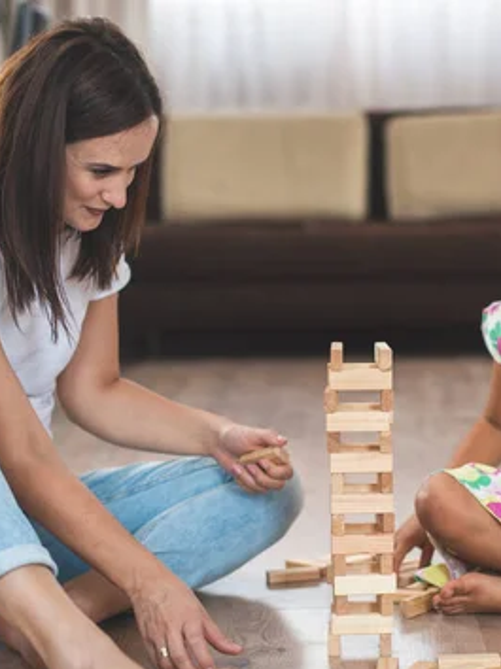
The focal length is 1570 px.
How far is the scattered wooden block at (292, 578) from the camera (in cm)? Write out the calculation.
Edges: (265, 579), (326, 575)
Physical span ≈ 7.7 cm
Span in pixels = √((326 − 265)² + (579 − 575)²) = 61 px
Distance = focal length × physical span / span in pixels = 1570 × 7.7 / 61 = 198.2 cm
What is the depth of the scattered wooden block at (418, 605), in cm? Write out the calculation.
Edges: (399, 609), (436, 592)
Physical span ≈ 4.8 cm
Span in pixels = √((436 − 399)² + (609 − 592)²) = 41 px
Distance = focal length × physical span / span in pixels = 1570 × 4.8 / 41 = 183.8 cm
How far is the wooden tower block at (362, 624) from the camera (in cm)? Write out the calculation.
Edges: (330, 625), (393, 624)
Physical span ≈ 6.6 cm
Span in pixels = √((393 − 330)² + (625 − 624)²) = 63 px
Distance = focal length × physical span / span in pixels = 1570 × 6.6 / 63 = 164.5 cm
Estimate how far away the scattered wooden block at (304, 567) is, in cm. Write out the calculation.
Edges: (285, 560), (329, 570)
Physical span ≈ 5.9 cm
Span in pixels = √((329 − 285)² + (570 − 560)²) = 45 px
Distance = focal length × physical span / span in pixels = 1570 × 5.9 / 45 = 205.8 cm
